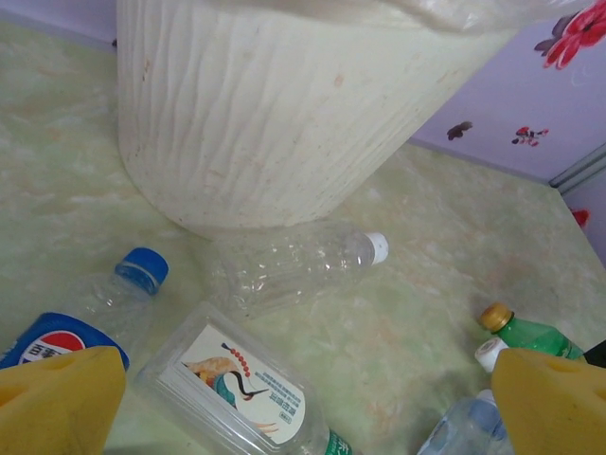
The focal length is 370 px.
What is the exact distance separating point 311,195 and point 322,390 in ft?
0.494

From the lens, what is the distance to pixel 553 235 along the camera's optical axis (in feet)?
1.962

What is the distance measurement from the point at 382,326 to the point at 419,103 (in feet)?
0.698

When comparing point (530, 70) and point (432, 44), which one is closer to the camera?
point (432, 44)

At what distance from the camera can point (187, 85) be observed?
20.0 cm

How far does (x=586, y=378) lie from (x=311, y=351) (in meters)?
0.247

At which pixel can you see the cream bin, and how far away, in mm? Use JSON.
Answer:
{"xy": [284, 115], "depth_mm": 197}

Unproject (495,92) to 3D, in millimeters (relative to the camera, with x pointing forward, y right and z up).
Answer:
(541, 283, 197)

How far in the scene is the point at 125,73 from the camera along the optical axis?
24.1 cm

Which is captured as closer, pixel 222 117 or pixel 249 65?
pixel 249 65

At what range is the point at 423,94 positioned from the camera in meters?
0.200

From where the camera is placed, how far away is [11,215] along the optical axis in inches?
10.07

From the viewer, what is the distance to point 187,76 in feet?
0.641

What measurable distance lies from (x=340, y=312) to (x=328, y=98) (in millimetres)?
206

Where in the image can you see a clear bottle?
(284,270)

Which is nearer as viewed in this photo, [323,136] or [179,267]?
[323,136]

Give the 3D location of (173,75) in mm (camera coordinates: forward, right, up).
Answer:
(201, -70, 82)

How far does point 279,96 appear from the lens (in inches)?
7.35

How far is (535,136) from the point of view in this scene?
0.631 meters
